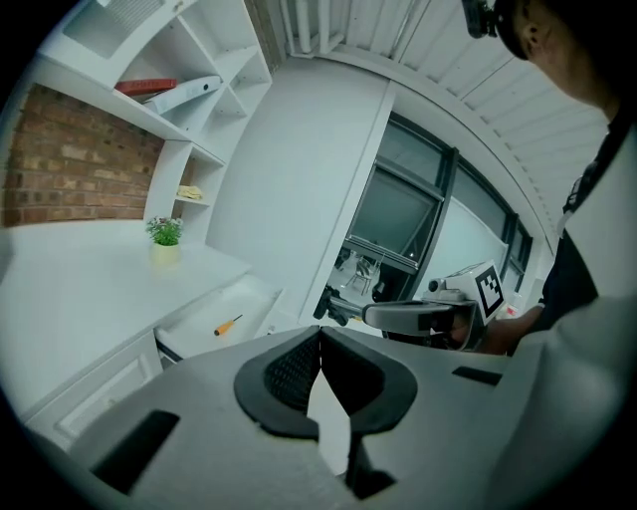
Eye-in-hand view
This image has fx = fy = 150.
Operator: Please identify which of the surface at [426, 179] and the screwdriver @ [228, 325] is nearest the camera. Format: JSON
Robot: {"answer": "screwdriver @ [228, 325]"}
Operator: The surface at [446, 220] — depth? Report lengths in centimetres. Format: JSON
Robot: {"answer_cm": 135.8}
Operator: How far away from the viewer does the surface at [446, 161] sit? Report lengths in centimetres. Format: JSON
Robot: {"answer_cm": 130.8}
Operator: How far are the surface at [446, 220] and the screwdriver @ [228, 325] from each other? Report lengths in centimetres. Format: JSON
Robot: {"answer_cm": 206.5}
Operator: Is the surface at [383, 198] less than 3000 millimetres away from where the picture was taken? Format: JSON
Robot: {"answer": true}
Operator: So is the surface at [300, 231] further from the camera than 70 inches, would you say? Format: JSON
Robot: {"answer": false}
